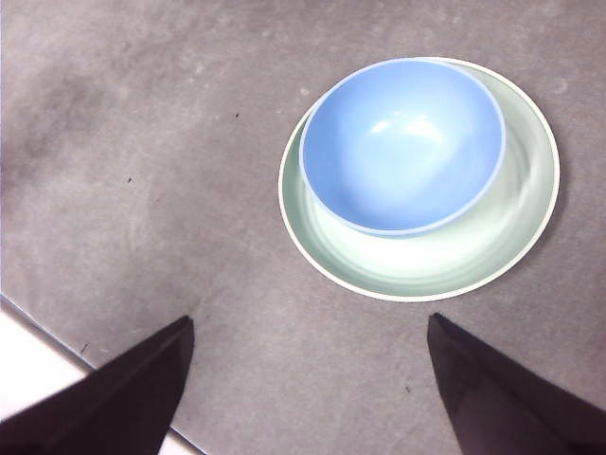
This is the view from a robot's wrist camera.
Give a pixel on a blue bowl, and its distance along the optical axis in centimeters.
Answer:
x=402, y=141, 36 centimeters
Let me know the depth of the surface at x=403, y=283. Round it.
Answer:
Maybe 31 centimeters.
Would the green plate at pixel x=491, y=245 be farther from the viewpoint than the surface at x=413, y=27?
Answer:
no
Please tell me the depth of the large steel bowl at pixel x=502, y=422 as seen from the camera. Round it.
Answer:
I can't spot any large steel bowl.
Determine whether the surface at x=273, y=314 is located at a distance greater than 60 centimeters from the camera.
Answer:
no
